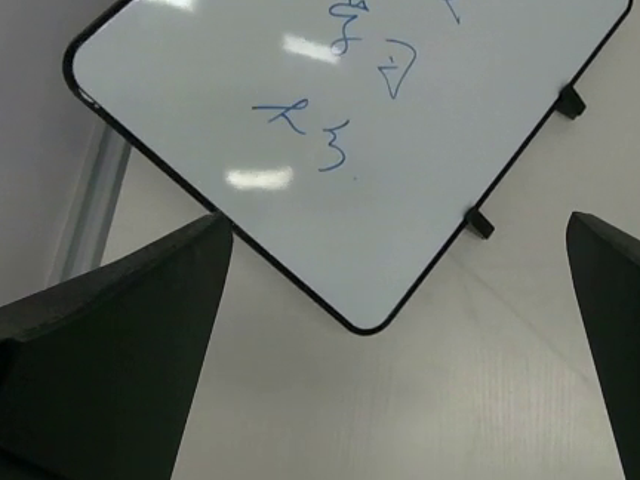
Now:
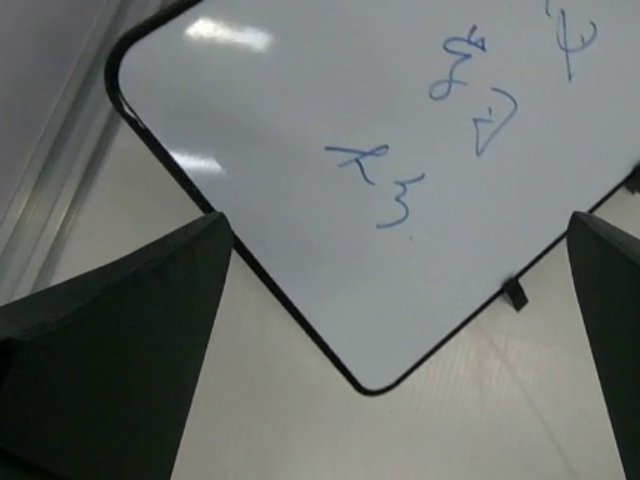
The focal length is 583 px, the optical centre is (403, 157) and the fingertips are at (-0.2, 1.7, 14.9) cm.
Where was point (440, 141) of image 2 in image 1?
[354, 90]
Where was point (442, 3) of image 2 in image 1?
out of view
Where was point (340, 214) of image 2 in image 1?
[282, 162]
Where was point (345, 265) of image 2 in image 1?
[301, 208]
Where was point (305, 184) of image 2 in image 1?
[243, 139]
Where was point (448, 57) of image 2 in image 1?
[336, 19]
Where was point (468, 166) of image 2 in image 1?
[388, 108]
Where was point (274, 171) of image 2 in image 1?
[215, 131]
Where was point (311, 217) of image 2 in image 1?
[257, 167]
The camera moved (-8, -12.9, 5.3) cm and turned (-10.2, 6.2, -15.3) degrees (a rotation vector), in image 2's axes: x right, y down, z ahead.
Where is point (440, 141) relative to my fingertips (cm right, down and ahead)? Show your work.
Same point in image 1: (354, 90)
Lens distortion: small
Corrected for the turn = (354, 90) rotated by (10.2, -6.2, 15.3) degrees = (322, -39)
Parallax in y = -39 - 141 = -180 px
Pixels from centre = -39 - 157 = -196 px
Depth = (focal length × move down - pixels from centre × move ahead) / parallax = (583 × (-12.9) - (-196) × 5.3) / (-180) = (-7520.7 - (-1038.8)) / (-180) = -6481.9 / (-180) = 36.0 cm
Right of the camera = (x - centre x) × depth / focal length = (440 - 403) × 36.0 / 583 = 2.3 cm
Down from the camera = (y - centre y) × depth / focal length = (141 - 157) × 36.0 / 583 = -1.0 cm
Offset = (right, down, depth) - fingertips = (2.3, -1.0, 36.0) - (-0.2, 1.7, 14.9) = (2.5, -2.7, 21.1) cm
Would the fingertips close on that exact spot? no
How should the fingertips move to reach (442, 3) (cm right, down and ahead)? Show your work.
Same point in image 1: out of view, so can't triangulate
Depth by eye ≈ 32.6 cm
Right of the camera = (x - centre x) × depth / focal length = (442 - 403) × 32.6 / 583 = 2.2 cm
Down from the camera = (y - centre y) × depth / focal length = (3 - 157) × 32.6 / 583 = -8.6 cm
Offset = (right, down, depth) - fingertips = (2.2, -8.6, 32.6) - (-0.2, 1.7, 14.9) = (2.4, -10.3, 17.7) cm
Would the fingertips close on that exact spot? no
